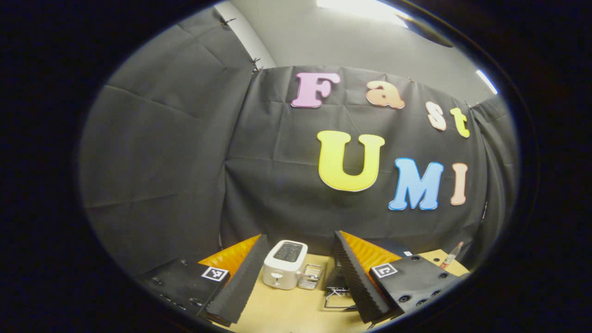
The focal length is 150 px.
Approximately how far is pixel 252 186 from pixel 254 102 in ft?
1.97

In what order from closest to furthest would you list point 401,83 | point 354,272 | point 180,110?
1. point 354,272
2. point 180,110
3. point 401,83

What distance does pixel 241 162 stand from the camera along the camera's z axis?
786 mm

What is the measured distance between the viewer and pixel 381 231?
63.3 cm

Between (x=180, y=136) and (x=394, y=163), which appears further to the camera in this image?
(x=394, y=163)

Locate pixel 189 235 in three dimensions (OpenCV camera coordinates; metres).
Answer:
(-0.507, 0.354, 0.496)

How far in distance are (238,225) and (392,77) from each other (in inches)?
59.08

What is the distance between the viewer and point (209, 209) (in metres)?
0.64

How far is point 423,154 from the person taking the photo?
60.3 centimetres

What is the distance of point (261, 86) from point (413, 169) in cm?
112.9

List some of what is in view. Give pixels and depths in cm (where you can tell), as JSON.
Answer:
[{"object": "small clear box", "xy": [311, 277]}, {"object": "white toaster", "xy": [285, 265], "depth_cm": 39.7}]

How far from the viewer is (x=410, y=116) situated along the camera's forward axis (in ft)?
2.06

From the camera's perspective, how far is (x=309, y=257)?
0.69m

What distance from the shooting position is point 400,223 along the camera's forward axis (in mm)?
610

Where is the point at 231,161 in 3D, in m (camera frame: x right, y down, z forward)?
(-0.371, -0.052, 0.785)

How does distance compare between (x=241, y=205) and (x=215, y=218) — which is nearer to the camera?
(x=215, y=218)

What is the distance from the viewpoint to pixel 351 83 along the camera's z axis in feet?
2.47

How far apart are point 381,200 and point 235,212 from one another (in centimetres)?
80.4
